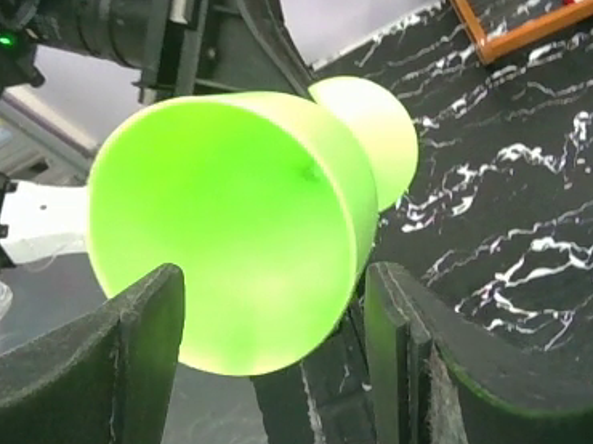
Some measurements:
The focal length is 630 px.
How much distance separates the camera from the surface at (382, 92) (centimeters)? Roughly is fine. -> About 32 cm from the camera.
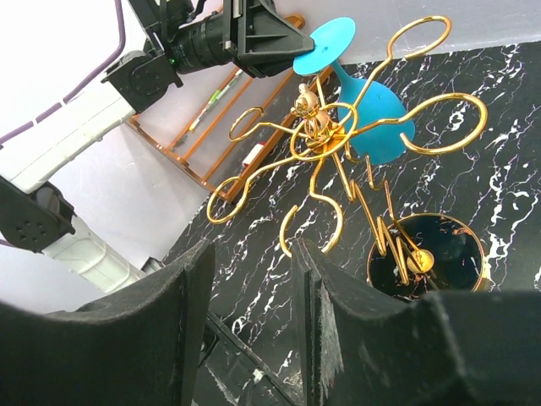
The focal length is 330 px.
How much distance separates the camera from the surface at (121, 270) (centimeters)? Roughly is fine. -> About 55 cm from the camera.
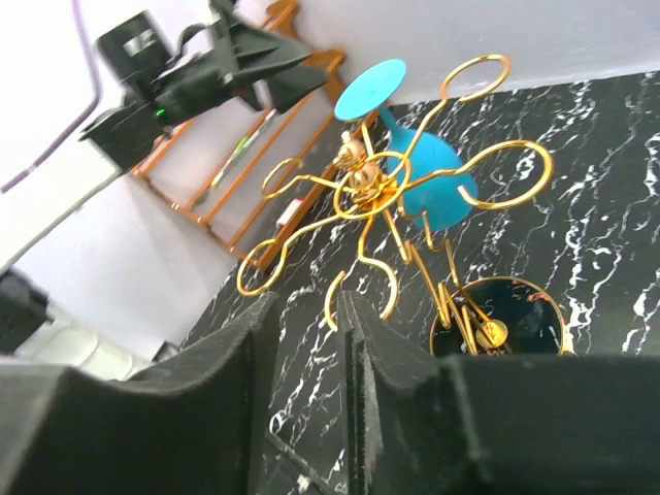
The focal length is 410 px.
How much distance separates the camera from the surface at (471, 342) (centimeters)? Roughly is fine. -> About 37 cm from the camera.
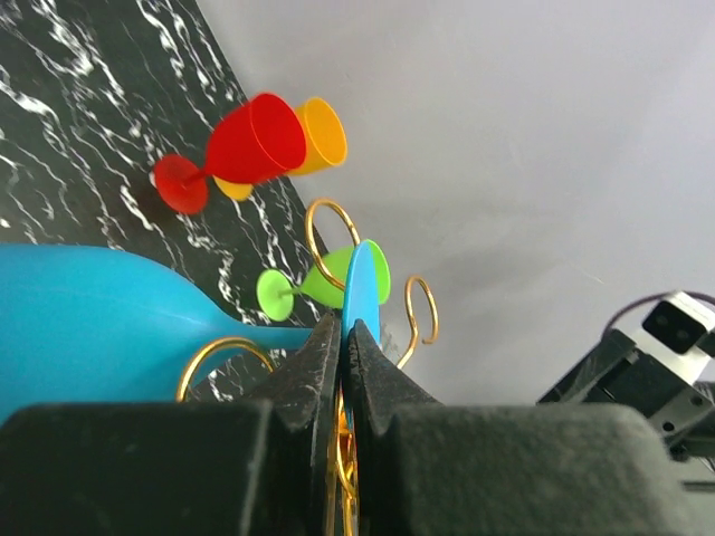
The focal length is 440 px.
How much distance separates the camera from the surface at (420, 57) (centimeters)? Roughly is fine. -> About 59 cm from the camera.
